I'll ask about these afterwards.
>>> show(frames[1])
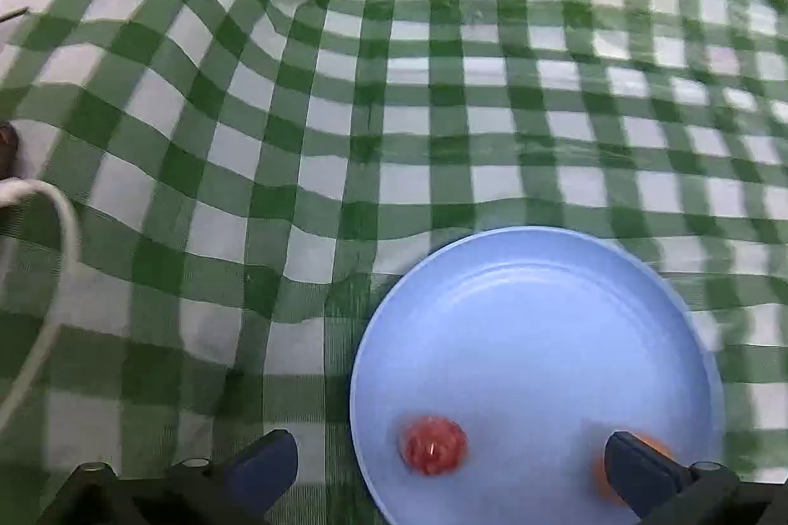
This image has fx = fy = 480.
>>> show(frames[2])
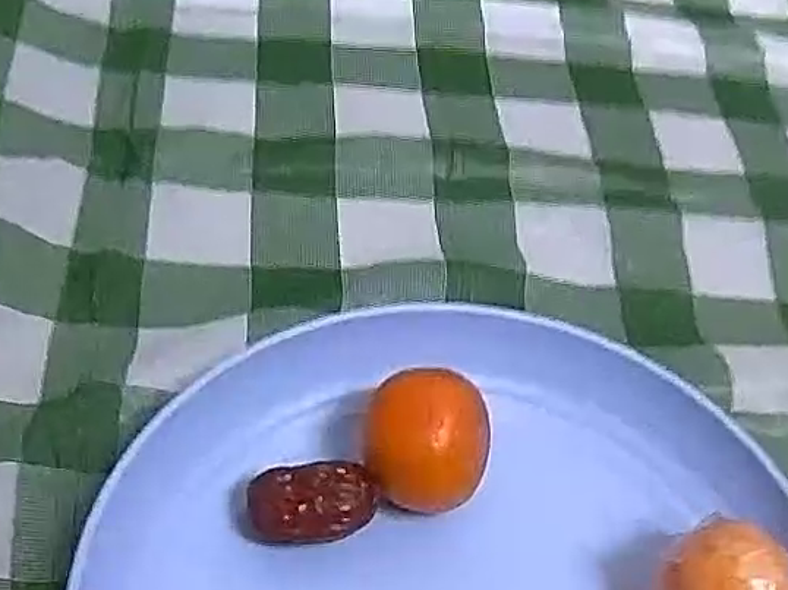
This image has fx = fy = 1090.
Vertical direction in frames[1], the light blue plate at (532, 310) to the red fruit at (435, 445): down.
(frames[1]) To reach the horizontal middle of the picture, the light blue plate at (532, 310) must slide left.
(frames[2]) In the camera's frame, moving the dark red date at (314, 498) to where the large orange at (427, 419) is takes 3cm right, 2cm up and 0cm back.
